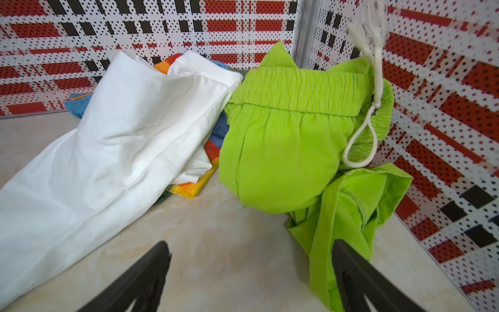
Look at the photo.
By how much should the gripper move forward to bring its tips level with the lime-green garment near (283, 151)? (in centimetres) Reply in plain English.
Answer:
The remaining forward travel before the fingers are even with the lime-green garment near (283, 151) is 10.5 cm.
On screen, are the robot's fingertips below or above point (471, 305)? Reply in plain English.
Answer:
In the image, the robot's fingertips are above point (471, 305).
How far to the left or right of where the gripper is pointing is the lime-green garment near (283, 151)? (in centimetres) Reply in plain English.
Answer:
The horizontal offset in the image from the tool tip to the lime-green garment near (283, 151) is 3.5 cm right.
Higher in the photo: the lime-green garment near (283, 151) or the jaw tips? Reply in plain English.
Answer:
The lime-green garment near (283, 151) is higher in the photo.
